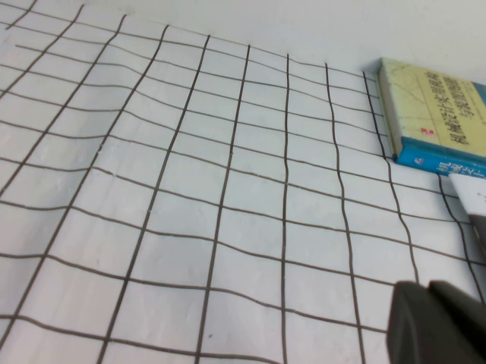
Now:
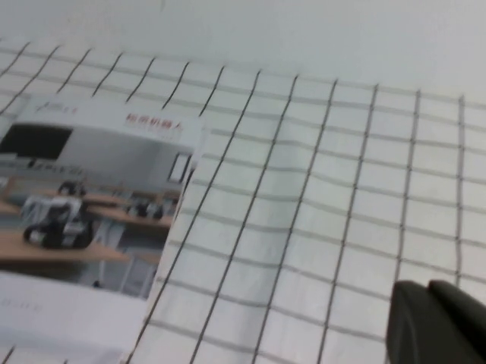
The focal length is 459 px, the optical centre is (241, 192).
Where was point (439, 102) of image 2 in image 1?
[268, 55]
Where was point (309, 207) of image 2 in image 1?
[132, 117]
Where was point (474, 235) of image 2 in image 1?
[298, 154]
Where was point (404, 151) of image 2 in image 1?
[236, 88]
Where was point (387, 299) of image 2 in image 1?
[215, 203]
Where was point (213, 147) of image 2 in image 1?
[15, 59]
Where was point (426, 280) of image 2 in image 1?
[255, 188]
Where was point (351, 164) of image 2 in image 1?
[181, 91]
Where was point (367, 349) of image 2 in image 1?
[190, 247]
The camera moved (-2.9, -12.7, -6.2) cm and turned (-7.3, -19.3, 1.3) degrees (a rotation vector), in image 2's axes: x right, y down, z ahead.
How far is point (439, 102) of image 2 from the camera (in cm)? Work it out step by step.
Match in image 1: (268, 55)
Lens distortion: small
Corrected for the turn = (268, 55) rotated by (7.3, 19.3, -1.3) degrees = (434, -29)
Shift in y = -29 - 102 = -131 px
Pixels from centre = -29 - 192 = -221 px
Depth = (focal length · move down - pixels from centre · move ahead) / shift = (459 · (-12.7) - (-221) · (-6.2)) / (-131) = (-5829.3 - 1370.2) / (-131) = -7199.5 / (-131) = 55.0 cm
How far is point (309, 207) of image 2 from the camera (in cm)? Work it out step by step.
Match in image 1: (132, 117)
Lens distortion: small
Corrected for the turn = (132, 117) rotated by (7.3, 19.3, -1.3) degrees = (286, 58)
Shift in y = 58 - 207 = -149 px
Pixels from centre = 58 - 192 = -134 px
Depth = (focal length · move down - pixels from centre · move ahead) / shift = (459 · (-12.7) - (-134) · (-6.2)) / (-149) = (-5829.3 - 830.8) / (-149) = -6660.1 / (-149) = 44.7 cm
